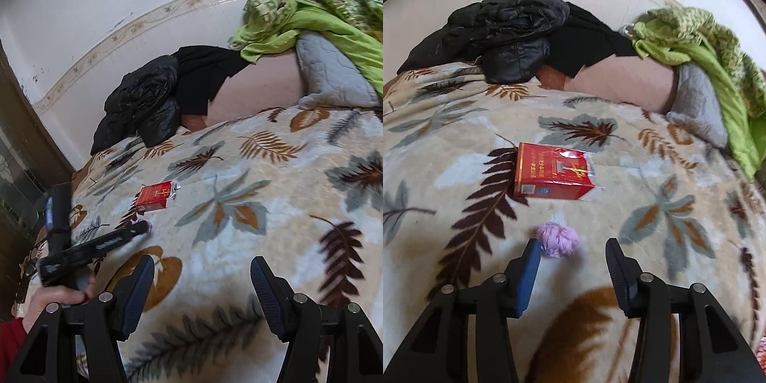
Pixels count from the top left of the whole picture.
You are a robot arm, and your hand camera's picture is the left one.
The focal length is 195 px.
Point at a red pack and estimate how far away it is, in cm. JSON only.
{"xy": [155, 196], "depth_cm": 37.7}
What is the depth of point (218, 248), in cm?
25.5
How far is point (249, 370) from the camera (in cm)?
13.5
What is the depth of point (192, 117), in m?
0.637
